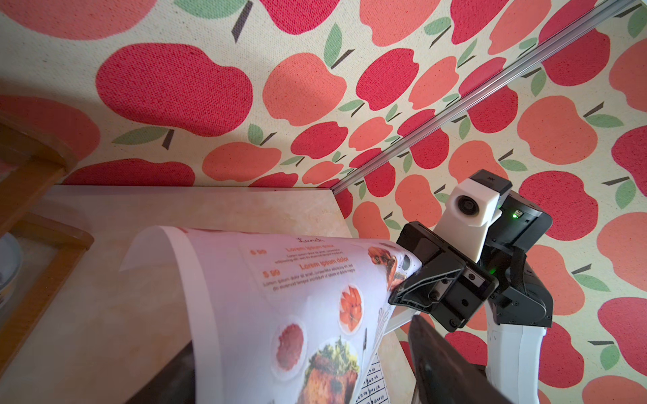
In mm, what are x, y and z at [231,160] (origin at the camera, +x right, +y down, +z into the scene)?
(-183, -74, 473)

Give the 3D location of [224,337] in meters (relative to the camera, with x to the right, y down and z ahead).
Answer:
(-0.030, 0.042, 0.072)

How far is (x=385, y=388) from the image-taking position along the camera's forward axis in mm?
638

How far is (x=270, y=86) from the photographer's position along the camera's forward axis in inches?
13.94

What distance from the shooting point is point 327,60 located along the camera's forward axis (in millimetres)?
365

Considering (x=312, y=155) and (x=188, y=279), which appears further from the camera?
(x=312, y=155)

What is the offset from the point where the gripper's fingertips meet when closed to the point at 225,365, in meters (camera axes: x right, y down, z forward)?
(-0.028, -0.003, -0.027)

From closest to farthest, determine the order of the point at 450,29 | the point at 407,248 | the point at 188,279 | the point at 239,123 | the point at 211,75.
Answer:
the point at 188,279 < the point at 407,248 < the point at 211,75 < the point at 239,123 < the point at 450,29

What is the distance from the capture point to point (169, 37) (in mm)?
233

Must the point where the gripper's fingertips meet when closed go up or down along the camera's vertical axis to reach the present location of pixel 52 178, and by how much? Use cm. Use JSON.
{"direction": "up", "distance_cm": 6.5}

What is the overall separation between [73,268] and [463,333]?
983 millimetres

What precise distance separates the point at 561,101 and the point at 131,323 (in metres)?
1.062

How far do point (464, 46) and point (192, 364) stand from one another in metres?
0.684

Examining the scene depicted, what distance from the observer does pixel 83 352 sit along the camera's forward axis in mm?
257

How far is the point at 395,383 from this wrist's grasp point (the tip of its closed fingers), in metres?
0.793

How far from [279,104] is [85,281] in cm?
35.6

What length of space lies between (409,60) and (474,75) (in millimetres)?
317

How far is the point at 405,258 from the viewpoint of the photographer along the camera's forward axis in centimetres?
18.6

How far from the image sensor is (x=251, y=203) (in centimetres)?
55.7

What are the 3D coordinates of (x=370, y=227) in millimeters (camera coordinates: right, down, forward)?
(209, 114, 931)

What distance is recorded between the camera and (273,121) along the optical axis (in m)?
0.430

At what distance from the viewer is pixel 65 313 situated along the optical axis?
0.261m

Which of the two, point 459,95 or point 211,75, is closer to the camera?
point 211,75

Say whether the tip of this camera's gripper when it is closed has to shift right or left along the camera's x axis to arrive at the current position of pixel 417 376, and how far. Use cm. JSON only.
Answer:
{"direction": "right", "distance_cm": 3.8}

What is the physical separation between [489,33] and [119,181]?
0.789m

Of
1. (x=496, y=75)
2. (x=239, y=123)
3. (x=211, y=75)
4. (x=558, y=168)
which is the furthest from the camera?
(x=496, y=75)

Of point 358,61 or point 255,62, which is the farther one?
point 358,61
